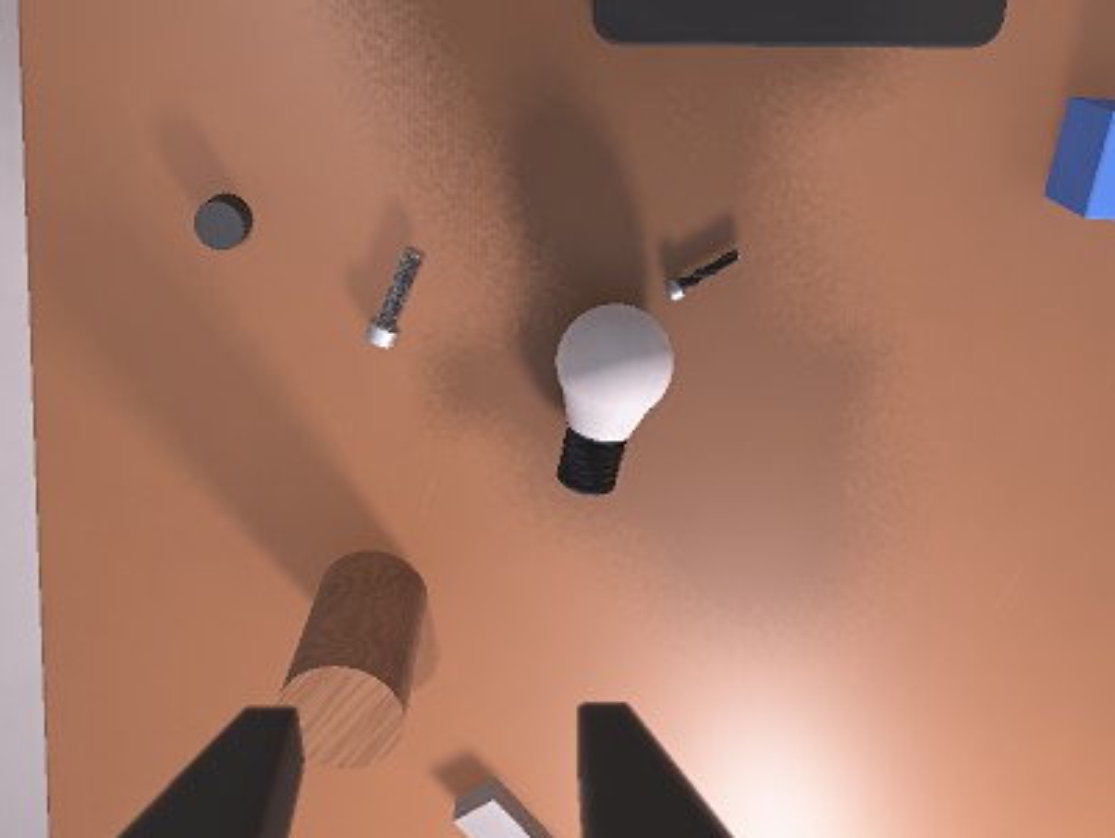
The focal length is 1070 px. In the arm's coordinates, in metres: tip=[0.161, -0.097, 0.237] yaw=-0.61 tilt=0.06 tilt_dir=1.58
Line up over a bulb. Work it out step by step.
Bulb: at (608, 389)
Going straight down, the gripper lands at: (524, 162)
Gap right in the picture ~ 0.033 m
Gap up in the picture ~ -0.077 m
Picture right, in the arm's axes = (cos(yaw), sin(yaw)) = (cos(-0.61), sin(-0.61)) = (0.820, -0.573)
Picture up, in the arm's axes = (-sin(yaw), cos(yaw)) = (0.573, 0.820)
Move = gap right * picture right + gap up * picture up = 0.033 * (0.820, -0.573) + (-0.077) * (0.573, 0.820) = (-0.017, -0.082) m
Target = tip + move = (0.161, -0.097) + (-0.017, -0.082) = (0.144, -0.179) m
Length of the move = sqrt((-0.017)**2 + (-0.082)**2) = 0.084 m
Lined up before the move (within 0.02 m)? 0.084 >= 0.02, so no
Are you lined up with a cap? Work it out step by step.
Cap: at (223, 223)
Going straight down, the gripper lands at: (524, 162)
Gap right in the picture ~ -0.116 m
Gap up in the picture ~ -0.020 m
Picture right, in the arm's axes = (cos(yaw), sin(yaw)) = (cos(-0.61), sin(-0.61)) = (0.820, -0.573)
Picture up, in the arm's axes = (-sin(yaw), cos(yaw)) = (0.573, 0.820)
Move = gap right * picture right + gap up * picture up = -0.116 * (0.820, -0.573) + (-0.020) * (0.573, 0.820) = (-0.107, 0.050) m
Target = tip + move = (0.161, -0.097) + (-0.107, 0.050) = (0.054, -0.047) m
Length of the move = sqrt((-0.107)**2 + 0.050**2) = 0.118 m
Lined up (within 0.02 m)? 0.118 >= 0.02, so no
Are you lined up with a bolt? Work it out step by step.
Bolt: at (395, 301)
Going straight down, the gripper lands at: (524, 162)
Gap right in the picture ~ -0.053 m
Gap up in the picture ~ -0.054 m
Picture right, in the arm's axes = (cos(yaw), sin(yaw)) = (cos(-0.61), sin(-0.61)) = (0.820, -0.573)
Picture up, in the arm's axes = (-sin(yaw), cos(yaw)) = (0.573, 0.820)
Move = gap right * picture right + gap up * picture up = -0.053 * (0.820, -0.573) + (-0.054) * (0.573, 0.820) = (-0.074, -0.014) m
Target = tip + move = (0.161, -0.097) + (-0.074, -0.014) = (0.087, -0.111) m
Length of the move = sqrt((-0.074)**2 + (-0.014)**2) = 0.075 m
Lined up (within 0.02 m)? 0.075 >= 0.02, so no
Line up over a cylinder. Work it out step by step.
Cylinder: at (359, 659)
Going straight down, the gripper lands at: (524, 162)
Gap right in the picture ~ -0.065 m
Gap up in the picture ~ -0.179 m
Picture right, in the arm's axes = (cos(yaw), sin(yaw)) = (cos(-0.61), sin(-0.61)) = (0.820, -0.573)
Picture up, in the arm's axes = (-sin(yaw), cos(yaw)) = (0.573, 0.820)
Move = gap right * picture right + gap up * picture up = -0.065 * (0.820, -0.573) + (-0.179) * (0.573, 0.820) = (-0.156, -0.110) m
Target = tip + move = (0.161, -0.097) + (-0.156, -0.110) = (0.005, -0.207) m
Length of the move = sqrt((-0.156)**2 + (-0.110)**2) = 0.191 m
Lined up before the move (within 0.02 m)? 0.191 >= 0.02, so no
